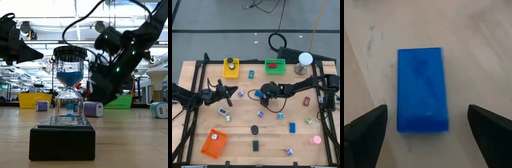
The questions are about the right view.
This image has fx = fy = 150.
camera range to the blue block @ (421, 88):
0.106 metres
the blue block @ (421, 88) aperture needed:
0.034 metres
est. length of the blue block @ (421, 88):
0.061 metres
